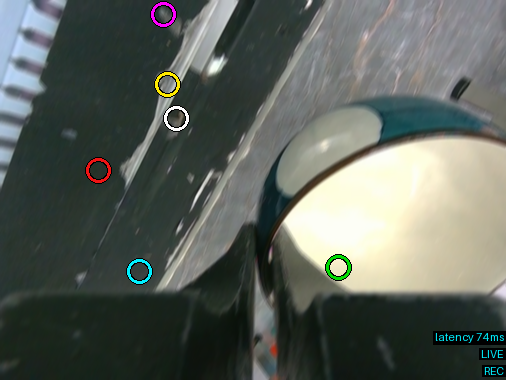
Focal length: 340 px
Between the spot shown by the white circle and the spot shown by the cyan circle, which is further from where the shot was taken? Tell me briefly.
The farther one is the spot shown by the cyan circle.
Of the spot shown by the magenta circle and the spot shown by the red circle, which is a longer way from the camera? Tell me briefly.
The spot shown by the red circle is further away.
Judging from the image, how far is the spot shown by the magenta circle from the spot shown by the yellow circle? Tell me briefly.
Best guess: 1 in.
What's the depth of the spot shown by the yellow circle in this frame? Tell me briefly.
6 in.
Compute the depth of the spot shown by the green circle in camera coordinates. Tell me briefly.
7 in or so.
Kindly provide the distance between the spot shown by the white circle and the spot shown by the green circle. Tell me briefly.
Roughly 4 in.
